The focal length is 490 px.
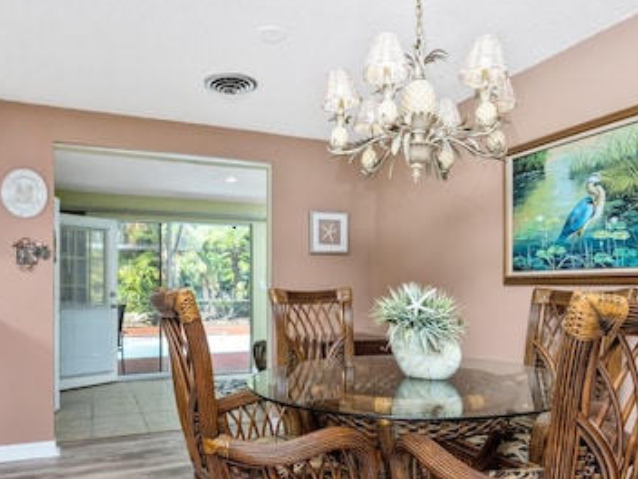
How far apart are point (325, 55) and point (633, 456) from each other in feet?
7.21

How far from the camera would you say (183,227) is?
6610 mm

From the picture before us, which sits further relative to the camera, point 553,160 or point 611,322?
point 553,160

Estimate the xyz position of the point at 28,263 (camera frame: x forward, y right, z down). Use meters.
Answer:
(3.14, -1.91, 0.17)

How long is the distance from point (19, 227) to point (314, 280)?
84.1 inches

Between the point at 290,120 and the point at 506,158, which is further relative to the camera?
the point at 290,120

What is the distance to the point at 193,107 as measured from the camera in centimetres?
334

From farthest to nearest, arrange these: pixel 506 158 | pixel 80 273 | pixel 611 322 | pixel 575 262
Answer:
pixel 80 273 → pixel 506 158 → pixel 575 262 → pixel 611 322

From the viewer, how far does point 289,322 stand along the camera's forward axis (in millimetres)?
2678

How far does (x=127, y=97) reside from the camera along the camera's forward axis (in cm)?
314

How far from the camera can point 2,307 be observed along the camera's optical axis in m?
3.05

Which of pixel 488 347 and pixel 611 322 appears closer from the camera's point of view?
pixel 611 322

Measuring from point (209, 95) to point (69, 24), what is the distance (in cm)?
95

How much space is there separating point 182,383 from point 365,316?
2.77 metres

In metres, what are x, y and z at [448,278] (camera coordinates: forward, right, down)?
(3.40, 0.87, 0.28)

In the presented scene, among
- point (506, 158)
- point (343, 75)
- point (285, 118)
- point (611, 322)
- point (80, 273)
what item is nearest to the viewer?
point (611, 322)

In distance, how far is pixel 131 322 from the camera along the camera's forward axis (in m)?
6.25

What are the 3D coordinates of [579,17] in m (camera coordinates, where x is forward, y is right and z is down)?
(2.35, 1.15, -0.98)

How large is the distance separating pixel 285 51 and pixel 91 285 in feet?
13.6

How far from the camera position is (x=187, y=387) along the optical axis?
1.48m

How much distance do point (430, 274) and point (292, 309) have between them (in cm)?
128

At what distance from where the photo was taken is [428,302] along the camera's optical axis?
1.85 m

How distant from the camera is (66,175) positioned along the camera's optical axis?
16.7 feet
